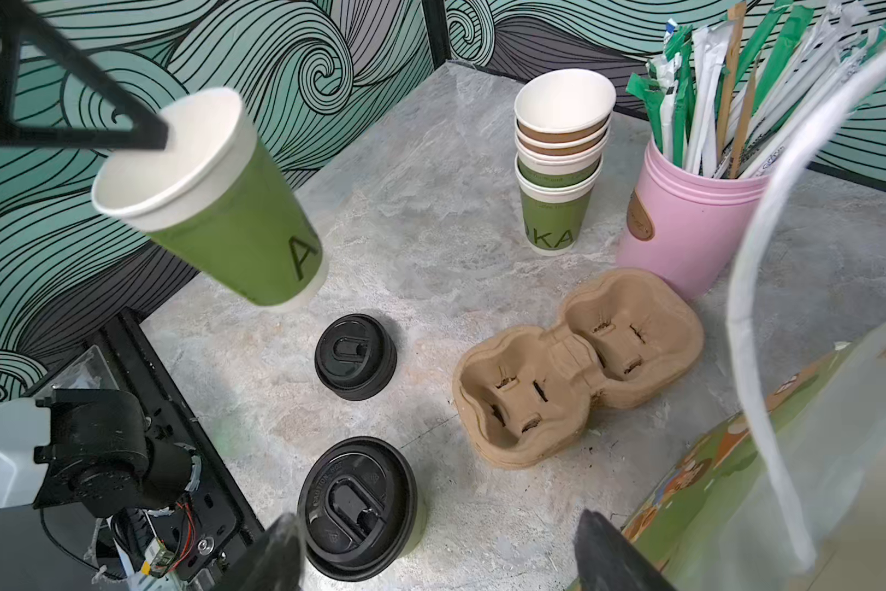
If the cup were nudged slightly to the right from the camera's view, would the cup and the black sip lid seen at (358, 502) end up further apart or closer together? closer together
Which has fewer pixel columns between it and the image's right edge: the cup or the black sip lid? the black sip lid
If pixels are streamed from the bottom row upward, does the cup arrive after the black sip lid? yes
